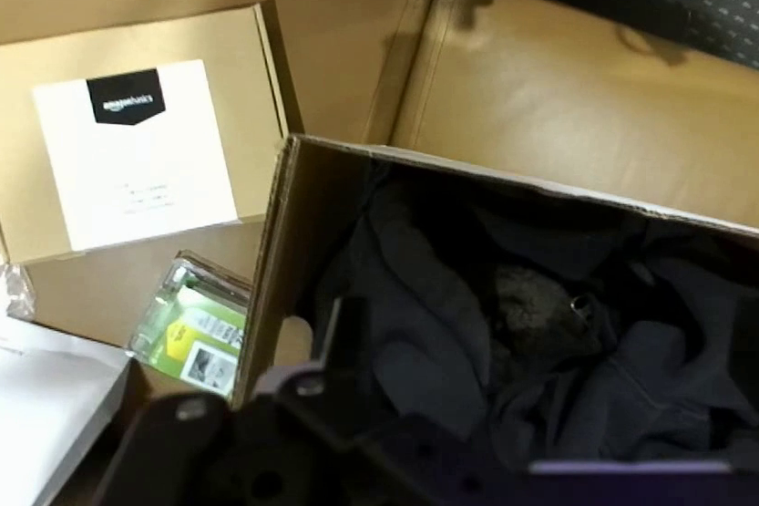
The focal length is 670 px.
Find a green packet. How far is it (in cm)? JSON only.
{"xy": [200, 330], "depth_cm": 54.6}
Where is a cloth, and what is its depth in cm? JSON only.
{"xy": [428, 337], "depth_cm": 33.8}
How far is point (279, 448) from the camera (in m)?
0.111
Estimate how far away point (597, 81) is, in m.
0.593
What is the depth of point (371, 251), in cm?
33.8
